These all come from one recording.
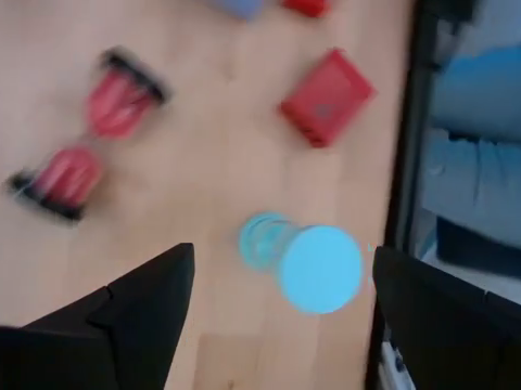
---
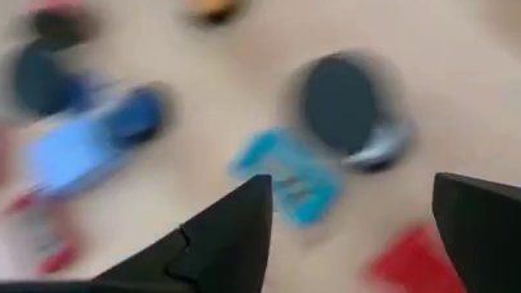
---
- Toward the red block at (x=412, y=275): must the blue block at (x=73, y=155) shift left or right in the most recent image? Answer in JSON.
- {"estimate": "right"}
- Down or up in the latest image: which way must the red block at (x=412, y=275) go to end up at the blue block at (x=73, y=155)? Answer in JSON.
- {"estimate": "up"}
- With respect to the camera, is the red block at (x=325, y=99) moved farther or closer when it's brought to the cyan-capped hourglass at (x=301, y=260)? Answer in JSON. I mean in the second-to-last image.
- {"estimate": "closer"}
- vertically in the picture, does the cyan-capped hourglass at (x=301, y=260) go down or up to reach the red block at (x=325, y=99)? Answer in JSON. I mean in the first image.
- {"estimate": "up"}
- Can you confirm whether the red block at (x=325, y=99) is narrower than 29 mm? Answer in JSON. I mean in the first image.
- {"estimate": false}
